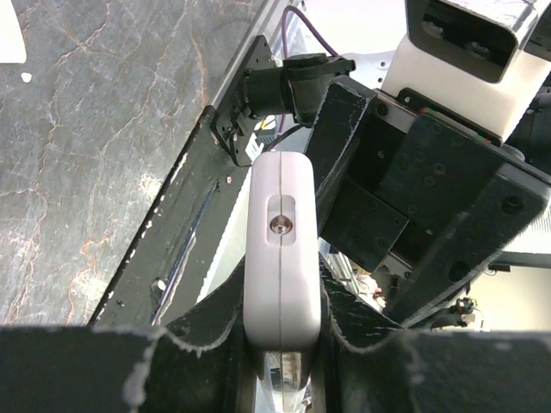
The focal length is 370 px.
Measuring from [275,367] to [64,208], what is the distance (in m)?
0.26

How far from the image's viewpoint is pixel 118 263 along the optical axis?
0.34m

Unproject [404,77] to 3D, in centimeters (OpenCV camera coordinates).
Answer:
(5.8, -5.8, 16.3)

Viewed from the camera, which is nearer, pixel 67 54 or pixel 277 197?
pixel 277 197

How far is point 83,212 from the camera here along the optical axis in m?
0.31

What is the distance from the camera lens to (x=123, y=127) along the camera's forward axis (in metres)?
0.34

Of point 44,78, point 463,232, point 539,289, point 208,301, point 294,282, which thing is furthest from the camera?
point 539,289

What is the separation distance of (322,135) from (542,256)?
4388mm

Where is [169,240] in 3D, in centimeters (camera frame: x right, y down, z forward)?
(-11.1, 3.6, 39.4)

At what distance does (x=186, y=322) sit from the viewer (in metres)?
0.09

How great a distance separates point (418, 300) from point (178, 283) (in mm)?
305

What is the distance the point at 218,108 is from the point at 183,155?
8.7 cm

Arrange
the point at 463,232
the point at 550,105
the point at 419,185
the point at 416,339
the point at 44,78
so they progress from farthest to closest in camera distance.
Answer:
the point at 44,78
the point at 550,105
the point at 419,185
the point at 463,232
the point at 416,339

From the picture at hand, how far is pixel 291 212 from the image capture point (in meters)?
0.09

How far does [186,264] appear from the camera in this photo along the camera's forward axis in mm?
417

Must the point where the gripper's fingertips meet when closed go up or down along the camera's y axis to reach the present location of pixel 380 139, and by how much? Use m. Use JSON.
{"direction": "up", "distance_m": 0.051}

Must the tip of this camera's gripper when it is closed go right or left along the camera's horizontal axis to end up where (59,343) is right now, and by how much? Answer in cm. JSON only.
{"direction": "left", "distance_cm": 2.3}

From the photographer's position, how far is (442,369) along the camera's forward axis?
0.04 metres

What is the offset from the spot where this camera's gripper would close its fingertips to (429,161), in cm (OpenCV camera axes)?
(6.4, -3.9, 1.0)

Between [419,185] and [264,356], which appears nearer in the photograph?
[264,356]

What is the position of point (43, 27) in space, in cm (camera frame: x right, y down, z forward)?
(-16.9, -13.0, 27.3)

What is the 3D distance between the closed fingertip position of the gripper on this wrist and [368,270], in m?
0.08

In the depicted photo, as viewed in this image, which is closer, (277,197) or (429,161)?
(277,197)

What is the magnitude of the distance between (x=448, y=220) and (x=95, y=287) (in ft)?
0.93

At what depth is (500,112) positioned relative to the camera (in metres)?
0.15

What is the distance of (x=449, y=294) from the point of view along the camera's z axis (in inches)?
6.07

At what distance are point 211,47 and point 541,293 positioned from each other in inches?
166.48
